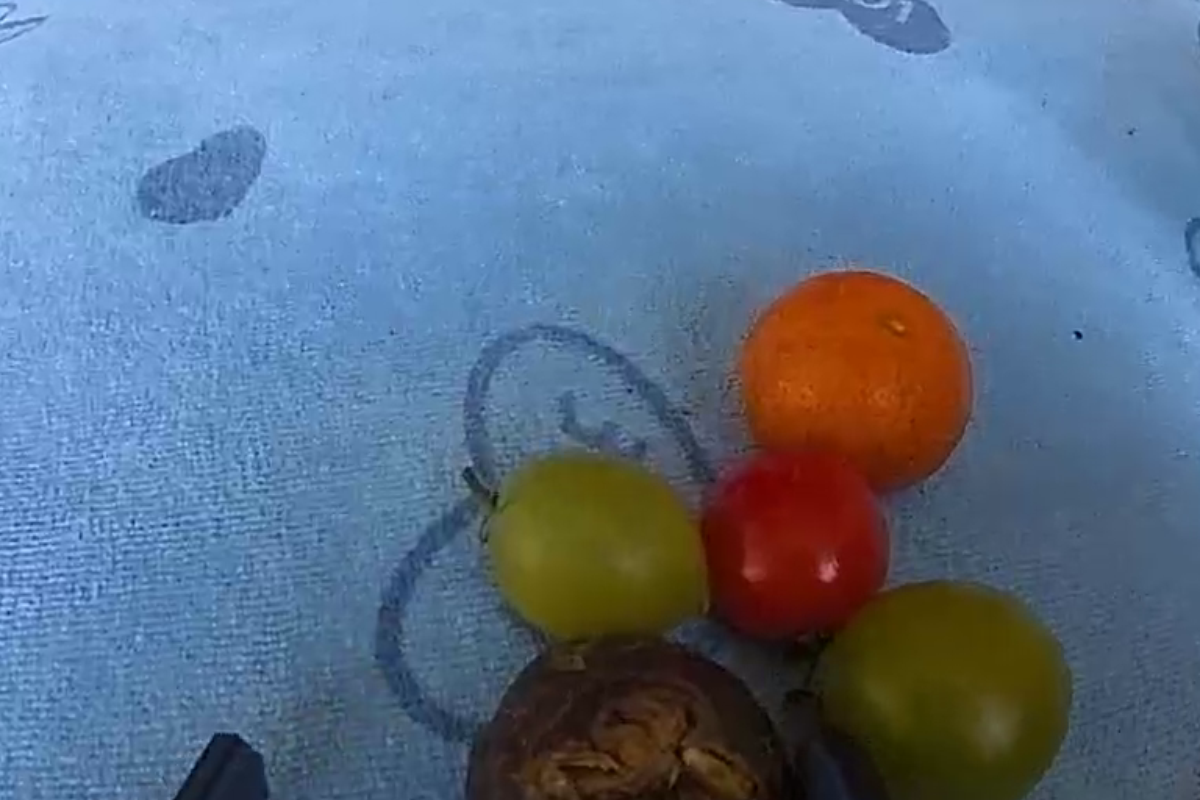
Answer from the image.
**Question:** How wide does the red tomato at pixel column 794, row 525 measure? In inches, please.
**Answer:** About 1.1 inches, judging by the image.

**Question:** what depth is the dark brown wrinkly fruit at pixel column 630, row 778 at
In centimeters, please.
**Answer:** It's roughly 10.6 centimeters from the lens.

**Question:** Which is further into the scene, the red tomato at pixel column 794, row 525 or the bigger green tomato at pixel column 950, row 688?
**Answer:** The red tomato, I'd say.

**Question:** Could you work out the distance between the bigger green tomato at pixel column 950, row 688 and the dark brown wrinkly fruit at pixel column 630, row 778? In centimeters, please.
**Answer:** Close to 4.1 centimeters.

